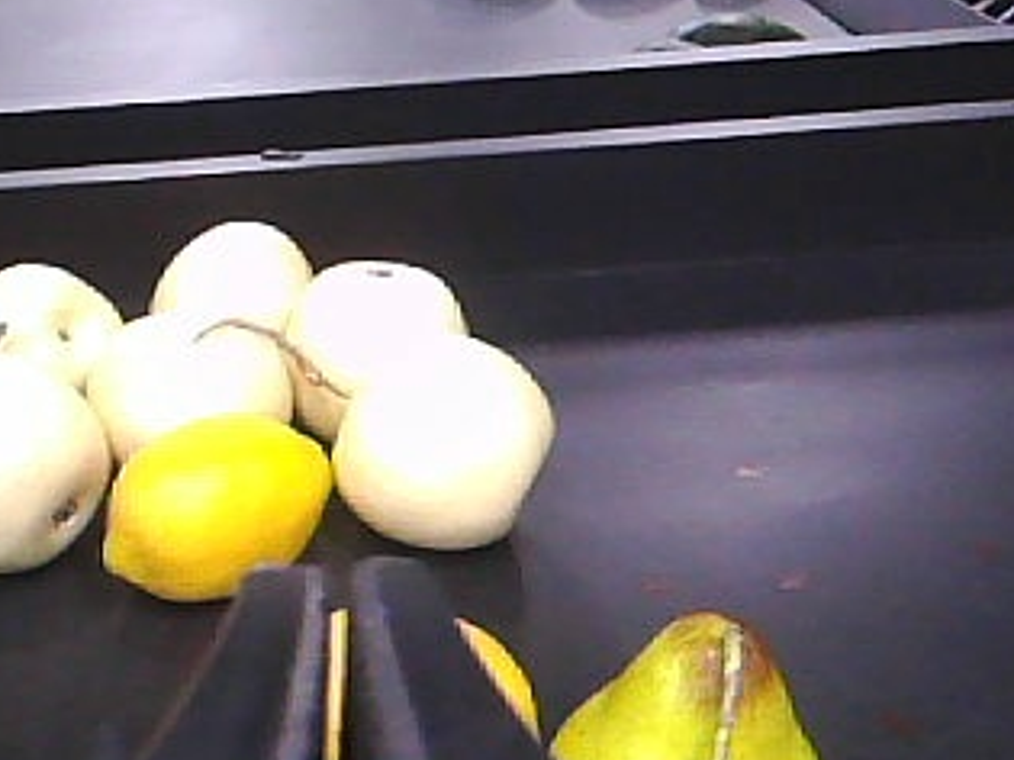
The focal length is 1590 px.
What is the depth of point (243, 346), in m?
0.652
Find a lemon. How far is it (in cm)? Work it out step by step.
Position in the image: (220, 497)
Edges: (168, 598), (259, 416)
Apparent size = sqrt((259 - 168)^2 + (598 - 416)^2) = 203 px
True size ≈ 7.5 cm
Distance from the camera = focal length * true size / apparent size = 1590 * 7.5 / 203 = 58.7 cm
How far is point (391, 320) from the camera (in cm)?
66.4
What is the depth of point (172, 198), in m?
0.821
